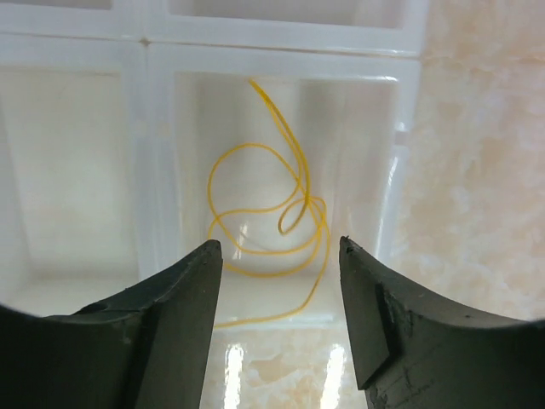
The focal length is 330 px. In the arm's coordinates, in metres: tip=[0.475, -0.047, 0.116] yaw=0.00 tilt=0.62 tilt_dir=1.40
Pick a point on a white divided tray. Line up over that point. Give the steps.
White divided tray: at (383, 21)
Going straight down, the gripper lands at: (265, 197)
Offset right in the picture ≈ 0.050 m
Offset up in the picture ≈ 0.098 m
Picture right, in the arm's axes = (cos(yaw), sin(yaw)) = (cos(0.00), sin(0.00)) = (1.000, 0.000)
Picture up, in the arm's axes = (-sin(yaw), cos(yaw)) = (0.000, 1.000)
Move = offset right * picture right + offset up * picture up = 0.050 * (1.000, 0.000) + 0.098 * (0.000, 1.000) = (0.050, 0.098) m
Target = tip + move = (0.475, -0.047) + (0.050, 0.098) = (0.525, 0.051) m
Length of the move = sqrt(0.050^2 + 0.098^2) = 0.110 m
Already lined up (within 0.02 m)? 0.110 >= 0.02, so no
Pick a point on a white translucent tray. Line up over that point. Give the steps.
White translucent tray: at (77, 239)
Going straight down, the gripper lands at: (265, 197)
Offset right in the picture ≈ -0.136 m
Offset up in the picture ≈ -0.026 m
Picture right, in the arm's axes = (cos(yaw), sin(yaw)) = (cos(0.00), sin(0.00)) = (1.000, 0.000)
Picture up, in the arm's axes = (-sin(yaw), cos(yaw)) = (0.000, 1.000)
Move = offset right * picture right + offset up * picture up = -0.136 * (1.000, 0.000) + (-0.026) * (0.000, 1.000) = (-0.136, -0.026) m
Target = tip + move = (0.475, -0.047) + (-0.136, -0.026) = (0.339, -0.073) m
Length of the move = sqrt((-0.136)^2 + (-0.026)^2) = 0.138 m
Already lined up (within 0.02 m)? 0.138 >= 0.02, so no
